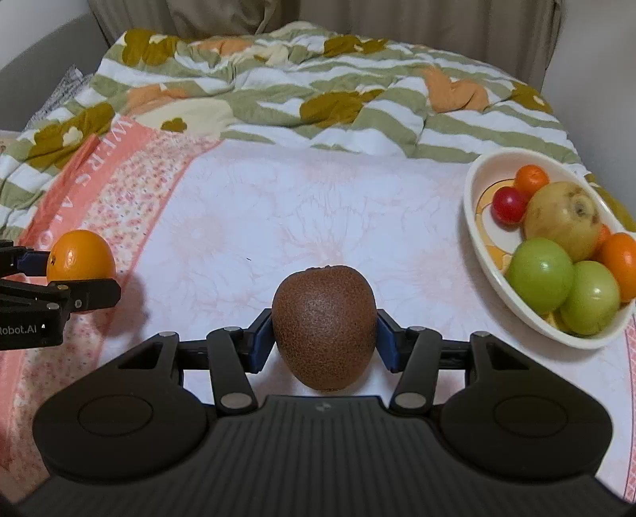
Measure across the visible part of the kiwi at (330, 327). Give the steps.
Actual size ~ 4.4 cm
Endpoints: (274, 335), (376, 322)
Size in pixels = sqrt((376 - 274)**2 + (335 - 322)**2) = 103 px
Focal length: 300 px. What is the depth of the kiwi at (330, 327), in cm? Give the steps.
Depth = focal length * actual size / size in pixels = 300 * 4.4 / 103 = 12.8 cm
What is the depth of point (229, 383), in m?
0.065
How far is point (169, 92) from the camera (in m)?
0.683
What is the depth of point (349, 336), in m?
0.114
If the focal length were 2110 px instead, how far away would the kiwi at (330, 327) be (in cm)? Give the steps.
Depth = focal length * actual size / size in pixels = 2110 * 4.4 / 103 = 90.1 cm
